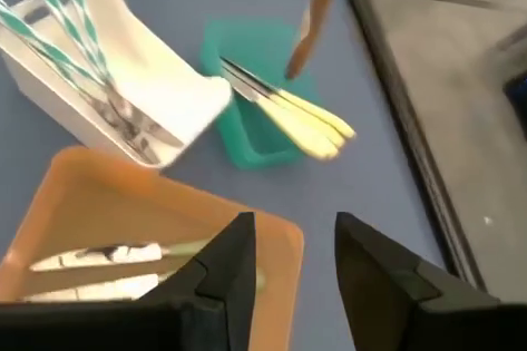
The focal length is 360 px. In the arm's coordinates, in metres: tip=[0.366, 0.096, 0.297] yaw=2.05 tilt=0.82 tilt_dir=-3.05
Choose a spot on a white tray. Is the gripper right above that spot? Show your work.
White tray: pixel (184, 98)
Spot straight below the gripper: (162, 288)
Gap right in the image ≈ -0.003 m
Gap up in the image ≈ 0.199 m
Image right, in the arm's axes = (cos(yaw), sin(yaw)) = (cos(2.05), sin(2.05)) = (-0.461, 0.887)
Image up, in the arm's axes = (-sin(yaw), cos(yaw)) = (-0.887, -0.461)
Move = gap right × image right + gap up × image up = -0.003 × (-0.461, 0.887) + 0.199 × (-0.887, -0.461) = (-0.175, -0.094) m
Target = tip + move = (0.366, 0.096) + (-0.175, -0.094) = (0.191, 0.002) m
Length of the move = √((-0.175)² + (-0.094)²) = 0.199 m
Lined up (within 0.02 m)? 0.199 ≥ 0.02, so no
